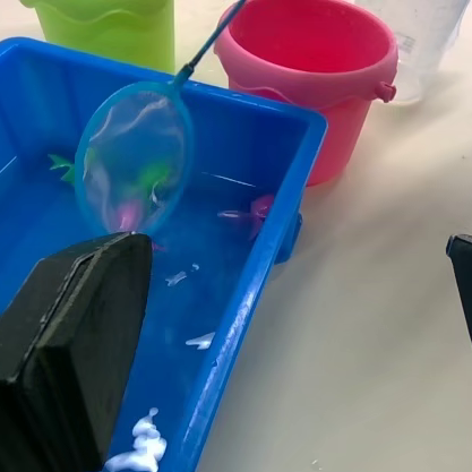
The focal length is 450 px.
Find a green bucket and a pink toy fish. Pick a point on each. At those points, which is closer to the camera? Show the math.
Green bucket: pixel (129, 31), depth ≈ 32.9 cm
Pink toy fish: pixel (257, 206), depth ≈ 28.2 cm
Comparison: 28.2 < 32.9
Closer: pink toy fish
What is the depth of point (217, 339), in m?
0.166
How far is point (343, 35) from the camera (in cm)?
33.5
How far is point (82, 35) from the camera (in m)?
0.326
